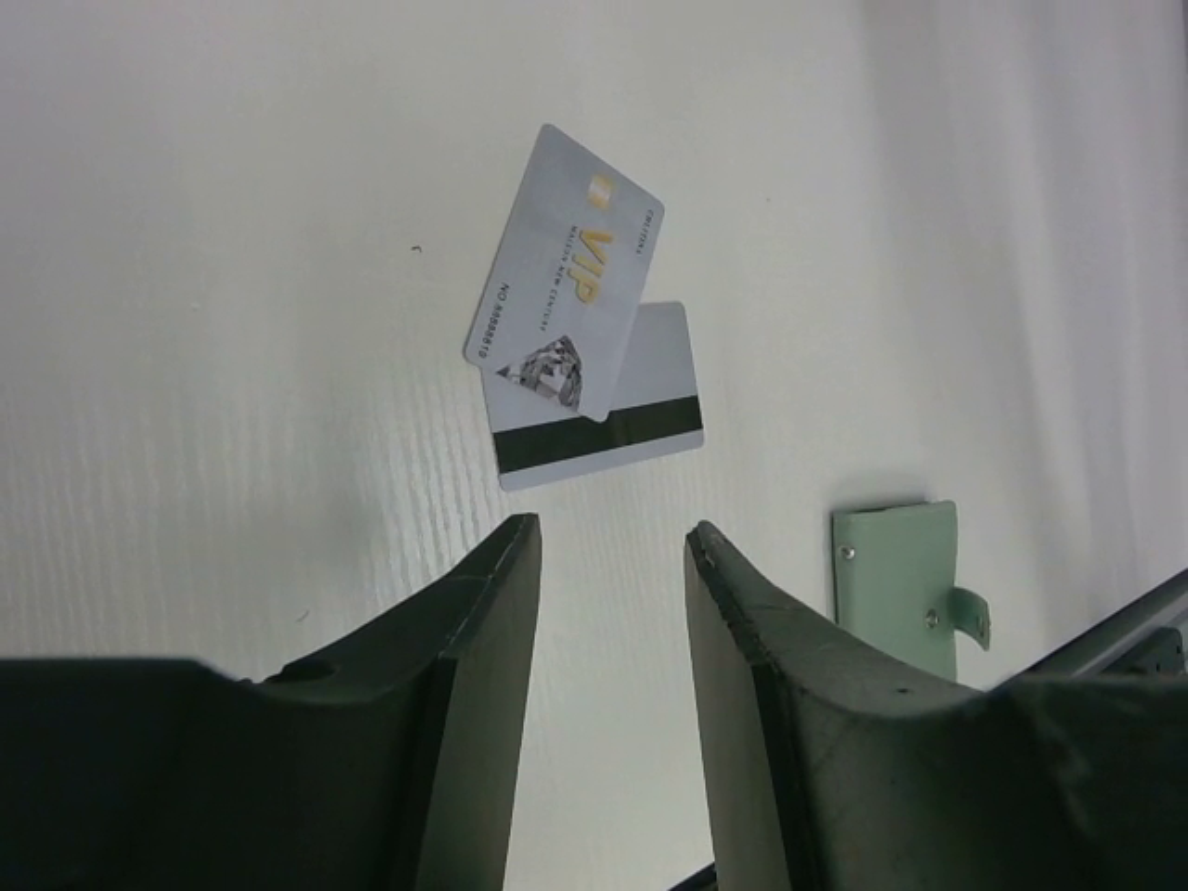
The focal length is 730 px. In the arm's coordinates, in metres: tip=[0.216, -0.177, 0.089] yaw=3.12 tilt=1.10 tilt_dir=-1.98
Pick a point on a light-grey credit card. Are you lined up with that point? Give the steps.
Light-grey credit card: pixel (563, 292)
Where the gripper would land if it went straight down: (454, 533)
Gap right in the picture ≈ 0.034 m
Gap up in the picture ≈ 0.078 m
Picture right, in the arm's axes = (cos(yaw), sin(yaw)) = (cos(3.12), sin(3.12)) = (-1.000, 0.022)
Picture up, in the arm's axes = (-sin(yaw), cos(yaw)) = (-0.022, -1.000)
Move = gap right · picture right + gap up · picture up = 0.034 · (-1.000, 0.022) + 0.078 · (-0.022, -1.000) = (-0.036, -0.077) m
Goal = tip + move = (0.216, -0.177) + (-0.036, -0.077) = (0.180, -0.254) m
Length of the move = √((-0.036)² + (-0.077)²) = 0.085 m
Lined up (within 0.02 m)? 0.085 ≥ 0.02, so no
